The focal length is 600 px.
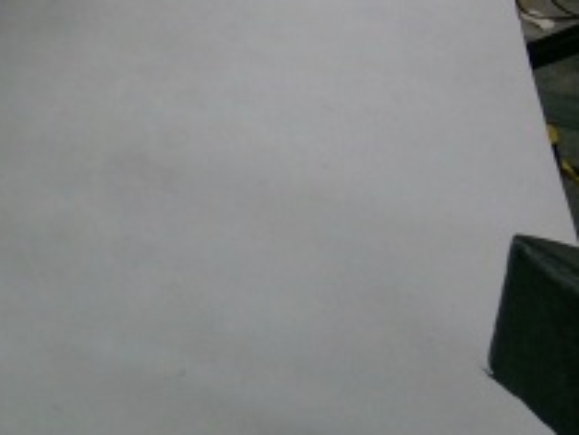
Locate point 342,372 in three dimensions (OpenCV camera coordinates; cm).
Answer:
(1.2, 3.9, 15.6)

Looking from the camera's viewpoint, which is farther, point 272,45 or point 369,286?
point 272,45

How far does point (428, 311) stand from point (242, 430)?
64mm

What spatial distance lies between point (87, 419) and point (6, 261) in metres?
0.05

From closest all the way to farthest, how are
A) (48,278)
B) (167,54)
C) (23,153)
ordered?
1. (48,278)
2. (23,153)
3. (167,54)

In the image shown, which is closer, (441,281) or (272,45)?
(441,281)

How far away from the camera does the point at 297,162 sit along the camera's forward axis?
0.20 meters

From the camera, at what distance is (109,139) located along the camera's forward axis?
0.607ft

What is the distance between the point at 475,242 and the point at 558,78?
149.5cm

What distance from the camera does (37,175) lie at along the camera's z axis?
0.17 m

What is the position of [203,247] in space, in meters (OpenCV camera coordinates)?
(-0.024, 0.009, 0.168)

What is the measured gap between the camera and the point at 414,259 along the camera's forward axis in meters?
0.18

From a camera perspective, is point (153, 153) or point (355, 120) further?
point (355, 120)

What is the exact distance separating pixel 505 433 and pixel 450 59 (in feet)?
0.50

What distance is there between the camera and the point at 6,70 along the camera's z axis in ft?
0.63

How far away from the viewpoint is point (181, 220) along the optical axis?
17.3 cm

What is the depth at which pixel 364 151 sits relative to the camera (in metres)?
0.21

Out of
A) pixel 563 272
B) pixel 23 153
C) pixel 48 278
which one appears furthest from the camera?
pixel 23 153

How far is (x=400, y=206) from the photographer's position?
197 millimetres

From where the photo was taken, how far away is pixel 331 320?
165mm

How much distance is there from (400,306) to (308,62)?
105 millimetres

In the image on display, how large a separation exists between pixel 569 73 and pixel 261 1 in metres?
1.49

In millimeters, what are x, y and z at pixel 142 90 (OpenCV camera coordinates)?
(-51, -44, 203)
